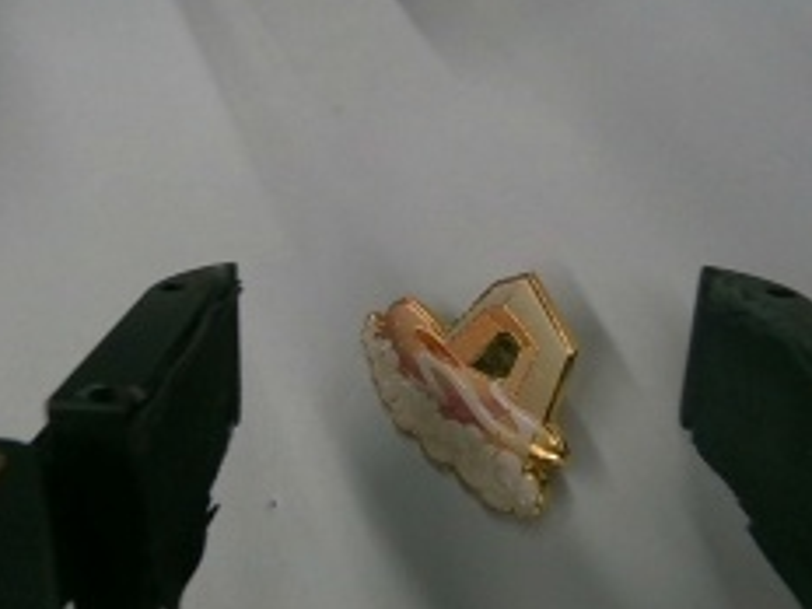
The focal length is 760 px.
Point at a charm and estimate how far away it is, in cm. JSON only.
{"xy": [467, 379], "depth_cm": 10.9}
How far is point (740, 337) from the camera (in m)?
0.079
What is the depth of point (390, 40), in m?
0.150
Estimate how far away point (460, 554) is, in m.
0.108
